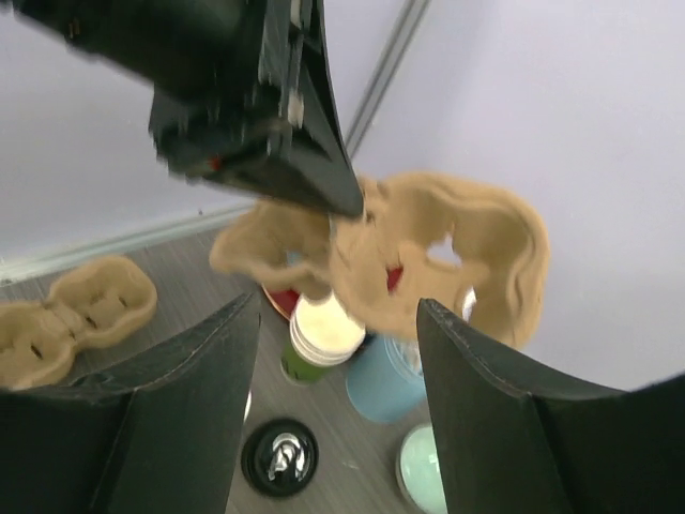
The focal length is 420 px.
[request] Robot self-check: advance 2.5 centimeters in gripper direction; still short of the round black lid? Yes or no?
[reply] yes
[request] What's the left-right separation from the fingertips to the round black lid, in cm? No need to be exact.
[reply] left 7 centimeters
